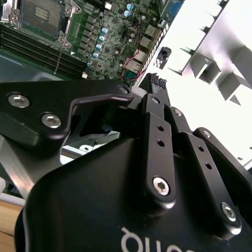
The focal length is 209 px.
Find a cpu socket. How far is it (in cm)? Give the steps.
Location: (44, 13)
Edge pixels: (20, 19), (63, 19)
Apparent span = 63 - 20 = 43 px
Actual span ≈ 6.5 cm
Depth = focal length * actual span / apparent span = 209 * 6.5 / 43 = 31.6 cm
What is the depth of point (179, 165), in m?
0.097
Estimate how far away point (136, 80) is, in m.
0.323
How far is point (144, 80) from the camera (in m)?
0.167
